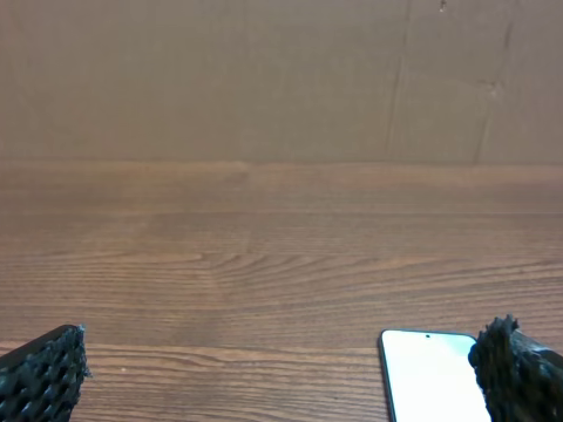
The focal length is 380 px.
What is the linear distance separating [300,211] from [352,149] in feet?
0.628

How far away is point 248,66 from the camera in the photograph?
56.1 cm

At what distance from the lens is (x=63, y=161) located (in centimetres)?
61.8

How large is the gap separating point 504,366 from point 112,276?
36.2cm

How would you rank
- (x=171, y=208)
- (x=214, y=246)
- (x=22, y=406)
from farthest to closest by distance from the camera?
(x=171, y=208) > (x=214, y=246) > (x=22, y=406)

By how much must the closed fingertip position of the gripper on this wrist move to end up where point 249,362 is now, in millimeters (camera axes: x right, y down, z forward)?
(-21, 82, 194)

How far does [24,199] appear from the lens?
50.2 cm

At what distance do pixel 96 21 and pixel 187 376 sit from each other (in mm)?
506

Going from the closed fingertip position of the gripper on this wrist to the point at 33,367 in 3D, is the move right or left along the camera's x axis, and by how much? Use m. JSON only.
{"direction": "left", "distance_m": 0.045}

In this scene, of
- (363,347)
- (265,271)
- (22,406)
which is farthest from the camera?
(265,271)

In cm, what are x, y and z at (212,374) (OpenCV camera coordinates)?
(-5.1, 12.1, 27.9)

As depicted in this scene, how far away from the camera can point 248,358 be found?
0.961 ft

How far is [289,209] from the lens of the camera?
0.489 meters

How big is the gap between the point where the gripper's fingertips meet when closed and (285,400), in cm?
19.4

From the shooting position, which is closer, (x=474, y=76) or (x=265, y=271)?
(x=265, y=271)

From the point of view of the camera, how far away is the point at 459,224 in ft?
1.520

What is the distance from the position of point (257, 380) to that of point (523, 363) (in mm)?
227

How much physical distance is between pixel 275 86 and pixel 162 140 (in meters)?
0.202

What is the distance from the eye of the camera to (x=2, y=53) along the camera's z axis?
55.0 cm

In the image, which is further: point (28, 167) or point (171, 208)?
point (28, 167)

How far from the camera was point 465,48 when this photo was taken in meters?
0.551

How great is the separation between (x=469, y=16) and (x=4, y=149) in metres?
0.750

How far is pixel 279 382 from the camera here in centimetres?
27.4

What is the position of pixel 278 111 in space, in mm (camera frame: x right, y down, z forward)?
(-5, -154, 593)

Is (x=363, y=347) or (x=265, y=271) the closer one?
(x=363, y=347)

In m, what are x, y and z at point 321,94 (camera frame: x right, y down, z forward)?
(0.061, -0.177, 0.581)

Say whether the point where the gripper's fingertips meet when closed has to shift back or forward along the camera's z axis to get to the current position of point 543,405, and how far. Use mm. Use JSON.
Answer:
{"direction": "back", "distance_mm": 21}
